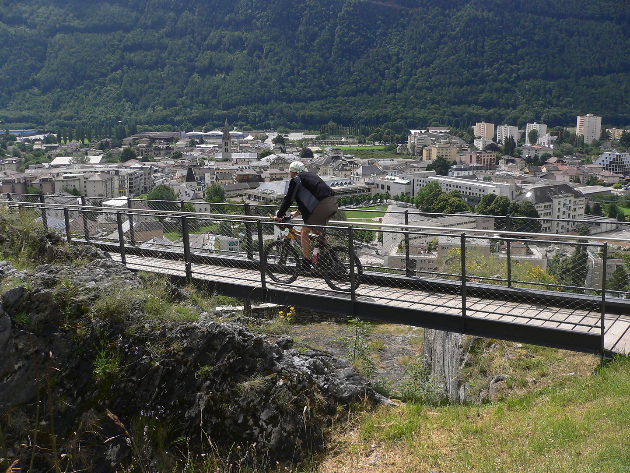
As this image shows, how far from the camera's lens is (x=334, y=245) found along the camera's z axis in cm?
534

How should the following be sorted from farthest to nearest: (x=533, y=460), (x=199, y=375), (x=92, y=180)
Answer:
1. (x=92, y=180)
2. (x=199, y=375)
3. (x=533, y=460)

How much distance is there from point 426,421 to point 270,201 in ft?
122

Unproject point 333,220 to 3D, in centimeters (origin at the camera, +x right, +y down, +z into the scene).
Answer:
(23, -20, 643)

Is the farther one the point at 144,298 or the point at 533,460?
the point at 144,298

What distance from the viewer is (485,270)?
22.2 ft

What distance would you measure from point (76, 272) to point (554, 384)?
4.07 m

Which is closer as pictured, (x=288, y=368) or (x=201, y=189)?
(x=288, y=368)

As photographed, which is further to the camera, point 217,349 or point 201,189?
point 201,189

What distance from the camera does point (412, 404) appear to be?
4023 millimetres

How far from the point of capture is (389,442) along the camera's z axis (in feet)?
11.4

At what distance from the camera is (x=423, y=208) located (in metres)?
64.0

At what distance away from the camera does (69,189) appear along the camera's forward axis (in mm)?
63844

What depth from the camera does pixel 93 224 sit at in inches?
308

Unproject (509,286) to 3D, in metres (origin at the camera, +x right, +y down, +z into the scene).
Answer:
(1.93, 0.50, 5.24)

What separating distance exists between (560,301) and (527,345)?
3.14 feet

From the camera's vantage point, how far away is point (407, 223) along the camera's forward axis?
688 cm

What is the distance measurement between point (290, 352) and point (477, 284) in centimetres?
225

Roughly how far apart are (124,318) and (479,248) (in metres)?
4.84

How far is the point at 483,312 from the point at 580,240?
3.88 metres

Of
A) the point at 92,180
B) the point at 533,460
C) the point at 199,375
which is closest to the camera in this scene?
the point at 533,460

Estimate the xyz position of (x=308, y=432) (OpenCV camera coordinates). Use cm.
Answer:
(-4, 130, 349)

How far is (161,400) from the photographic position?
3.54 metres
